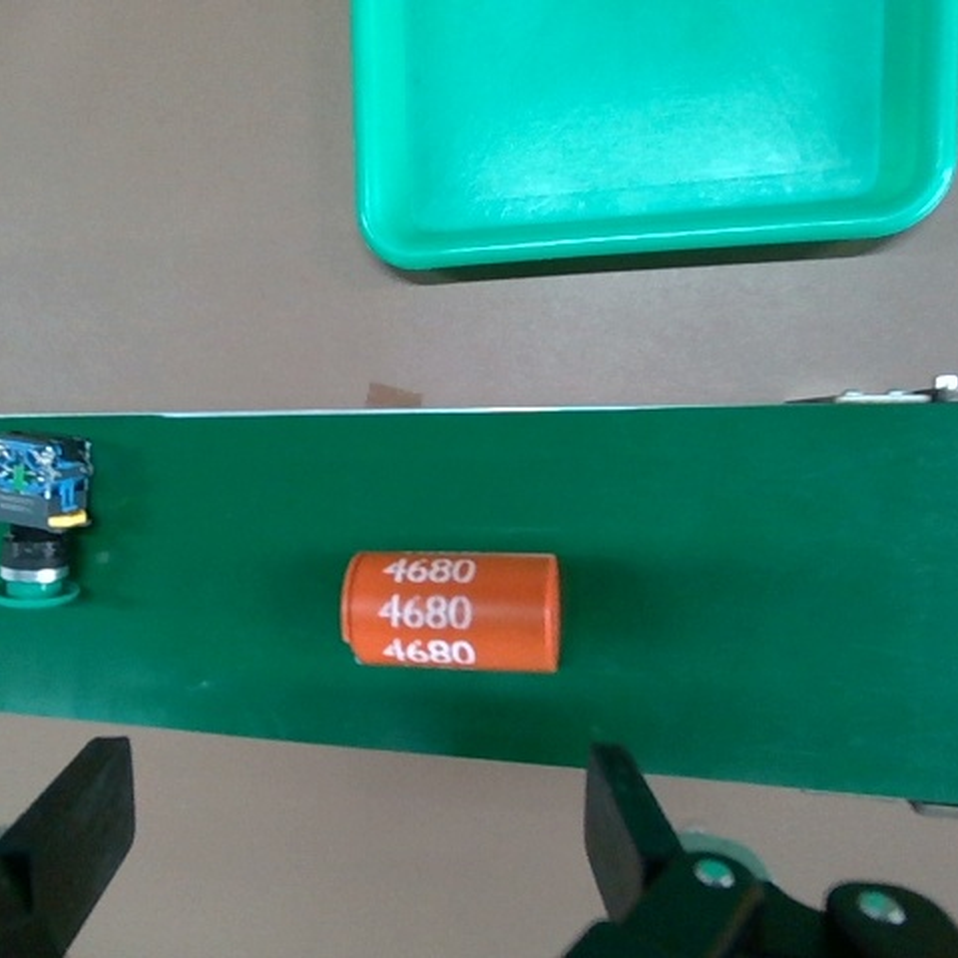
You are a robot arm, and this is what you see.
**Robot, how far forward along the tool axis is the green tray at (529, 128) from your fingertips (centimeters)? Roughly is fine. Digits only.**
23

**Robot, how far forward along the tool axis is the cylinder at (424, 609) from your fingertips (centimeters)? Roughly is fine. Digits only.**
10

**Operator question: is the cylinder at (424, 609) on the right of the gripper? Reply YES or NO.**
YES.

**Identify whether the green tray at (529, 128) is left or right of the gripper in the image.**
right

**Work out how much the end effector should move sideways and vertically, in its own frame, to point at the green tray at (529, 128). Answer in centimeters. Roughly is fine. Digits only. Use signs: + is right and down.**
7, -20

